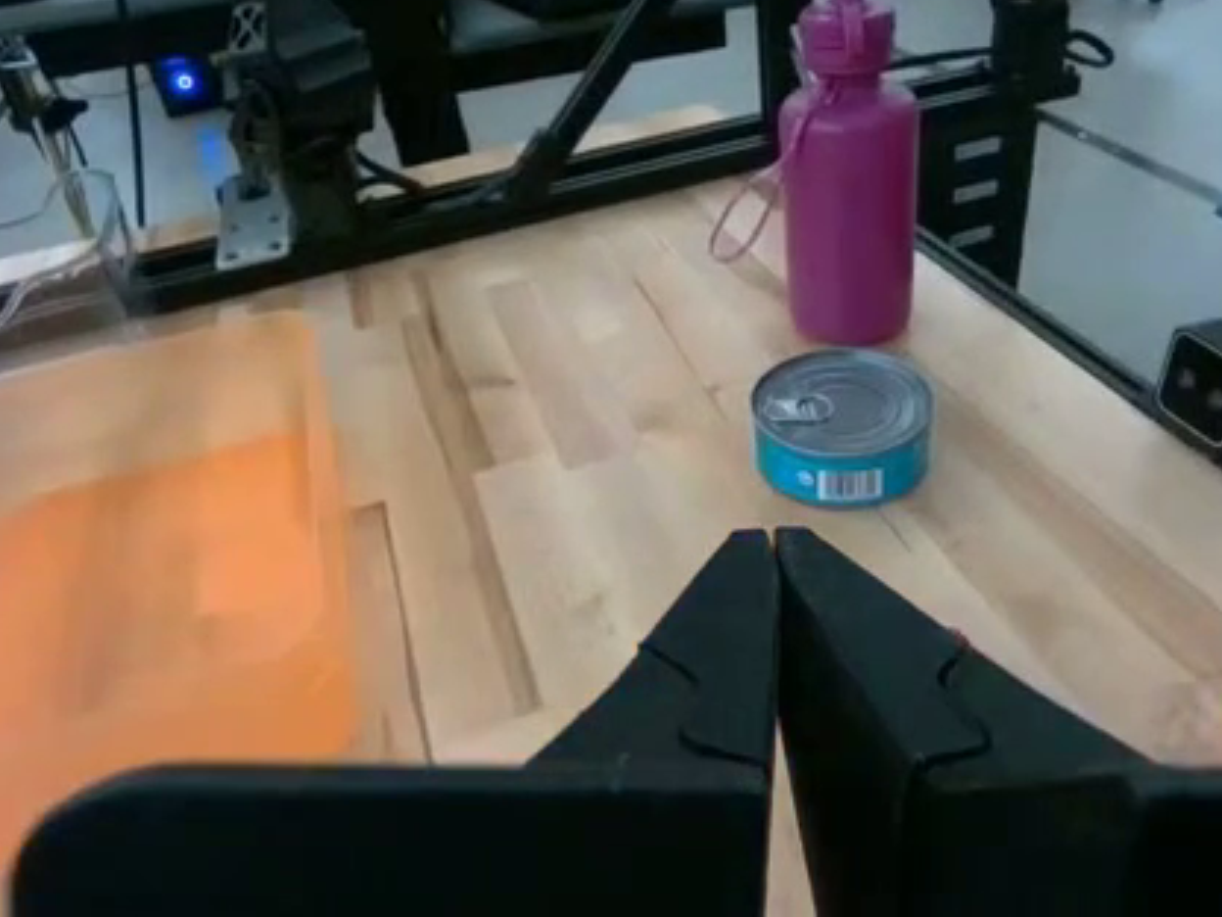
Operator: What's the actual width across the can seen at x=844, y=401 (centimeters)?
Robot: 7.8 cm.
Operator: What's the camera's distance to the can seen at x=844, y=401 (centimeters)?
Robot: 44.9 cm.
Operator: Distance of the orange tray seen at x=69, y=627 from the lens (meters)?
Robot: 0.418 m.
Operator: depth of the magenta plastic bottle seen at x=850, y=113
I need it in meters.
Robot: 0.471 m.
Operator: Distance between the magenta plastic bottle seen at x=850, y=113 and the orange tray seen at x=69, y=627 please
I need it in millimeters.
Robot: 434 mm.
